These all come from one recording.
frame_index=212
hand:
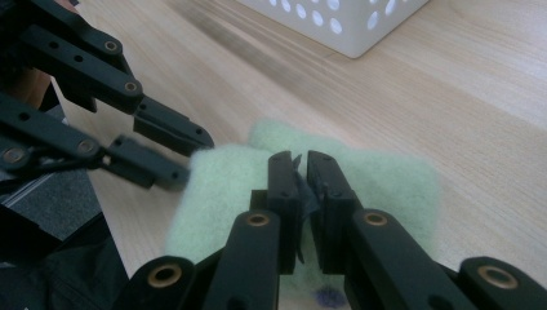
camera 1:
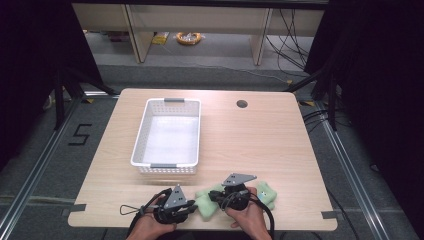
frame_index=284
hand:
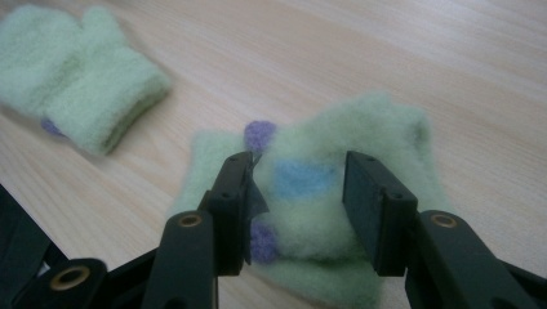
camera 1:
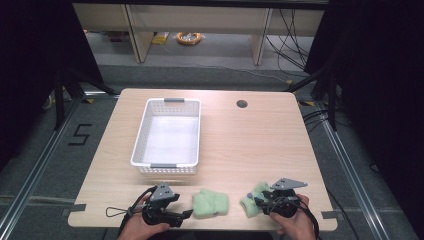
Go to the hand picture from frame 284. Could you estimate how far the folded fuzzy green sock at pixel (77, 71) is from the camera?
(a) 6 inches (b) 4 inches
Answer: a
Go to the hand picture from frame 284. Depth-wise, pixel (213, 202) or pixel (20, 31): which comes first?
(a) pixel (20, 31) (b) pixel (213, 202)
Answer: b
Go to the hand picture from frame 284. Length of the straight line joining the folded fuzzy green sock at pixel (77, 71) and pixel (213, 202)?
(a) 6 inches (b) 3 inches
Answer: a
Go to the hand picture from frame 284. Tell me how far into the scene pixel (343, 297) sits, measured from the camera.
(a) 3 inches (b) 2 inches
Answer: a
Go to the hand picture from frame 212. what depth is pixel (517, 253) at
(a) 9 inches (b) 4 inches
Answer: b
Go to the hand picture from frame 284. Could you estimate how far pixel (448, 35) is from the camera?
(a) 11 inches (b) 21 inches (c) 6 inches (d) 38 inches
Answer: c
